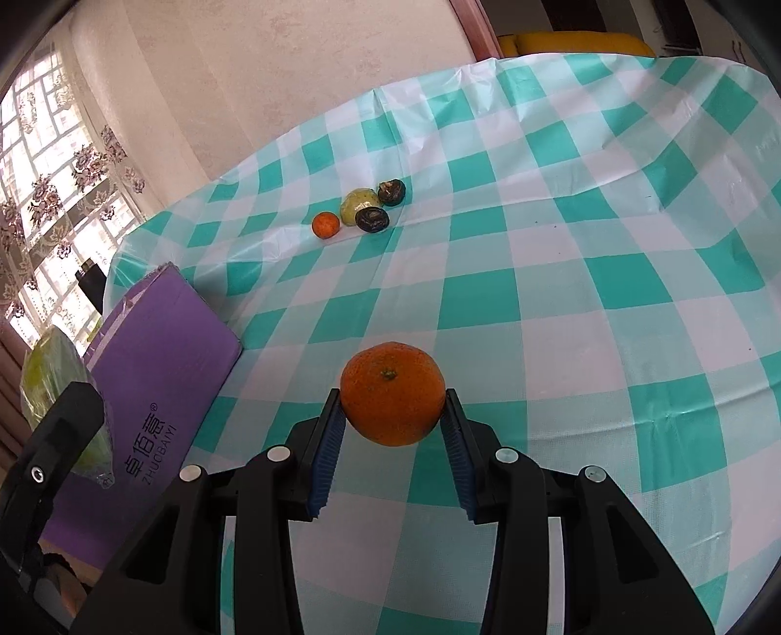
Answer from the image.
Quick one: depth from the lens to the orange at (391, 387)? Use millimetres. 104
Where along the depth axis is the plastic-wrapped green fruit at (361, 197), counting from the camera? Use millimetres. 384
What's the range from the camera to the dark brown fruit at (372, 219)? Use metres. 0.344
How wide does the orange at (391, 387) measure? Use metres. 0.039
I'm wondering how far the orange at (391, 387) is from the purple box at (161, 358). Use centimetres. 21.7
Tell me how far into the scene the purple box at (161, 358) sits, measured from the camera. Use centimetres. 19.8
